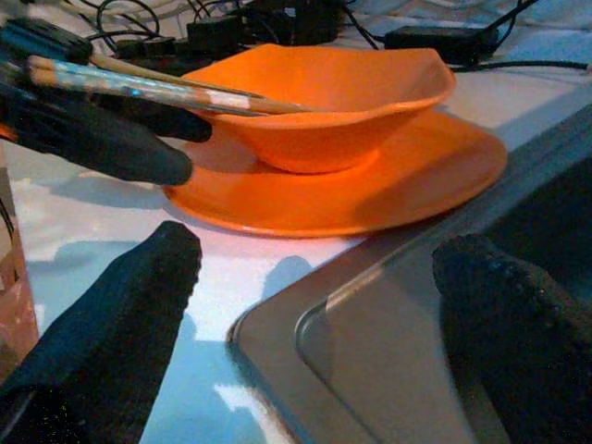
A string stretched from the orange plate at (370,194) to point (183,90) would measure 0.12 metres.
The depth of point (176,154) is 0.18 metres.
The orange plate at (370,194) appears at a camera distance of 0.23 metres.
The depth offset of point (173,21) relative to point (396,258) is 0.49 metres.
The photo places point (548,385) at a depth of 0.06 metres.
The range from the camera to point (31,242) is 0.23 metres.
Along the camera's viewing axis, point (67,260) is 0.22 metres out.
